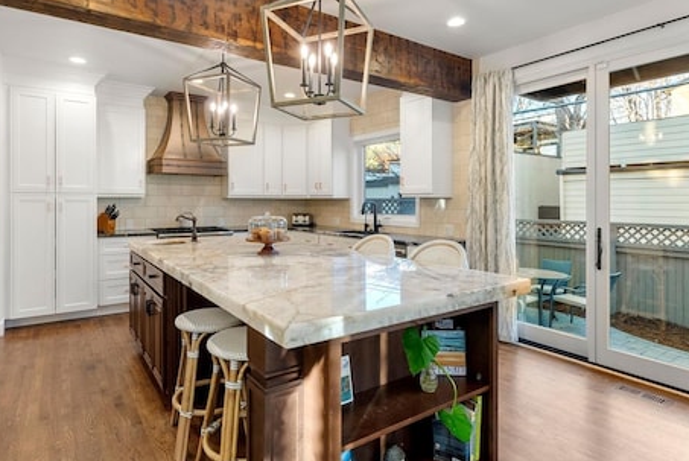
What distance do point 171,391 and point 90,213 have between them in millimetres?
2666

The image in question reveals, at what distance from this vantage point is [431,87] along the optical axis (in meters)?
3.80

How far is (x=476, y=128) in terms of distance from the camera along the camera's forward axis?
3.96 m

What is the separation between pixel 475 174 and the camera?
3984 mm

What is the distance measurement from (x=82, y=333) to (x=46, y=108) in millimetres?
2289

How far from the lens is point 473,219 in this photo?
13.2 ft

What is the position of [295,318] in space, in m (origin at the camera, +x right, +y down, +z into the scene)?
(-0.14, 0.24, 1.18)

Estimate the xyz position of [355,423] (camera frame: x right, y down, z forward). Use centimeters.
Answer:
(3, 68, 153)

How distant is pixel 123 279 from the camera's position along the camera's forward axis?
15.1 ft

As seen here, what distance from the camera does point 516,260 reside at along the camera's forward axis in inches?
152

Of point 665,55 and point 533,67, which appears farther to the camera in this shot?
point 533,67

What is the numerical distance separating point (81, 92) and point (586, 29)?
479 cm

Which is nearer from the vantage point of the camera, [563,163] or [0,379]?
[0,379]

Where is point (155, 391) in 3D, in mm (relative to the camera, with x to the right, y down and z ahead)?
(-1263, 1066, 2784)

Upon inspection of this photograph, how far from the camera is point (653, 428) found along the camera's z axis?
248 cm

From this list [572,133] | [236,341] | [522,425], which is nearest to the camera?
[236,341]

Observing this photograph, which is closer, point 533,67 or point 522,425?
point 522,425

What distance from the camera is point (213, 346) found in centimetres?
179

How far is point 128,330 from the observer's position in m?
4.09

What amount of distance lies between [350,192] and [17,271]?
12.9 feet

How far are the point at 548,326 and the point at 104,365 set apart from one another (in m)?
3.73

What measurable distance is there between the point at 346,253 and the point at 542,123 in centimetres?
234

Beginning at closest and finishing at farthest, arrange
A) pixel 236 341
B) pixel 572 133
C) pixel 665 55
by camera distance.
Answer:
pixel 236 341 → pixel 665 55 → pixel 572 133
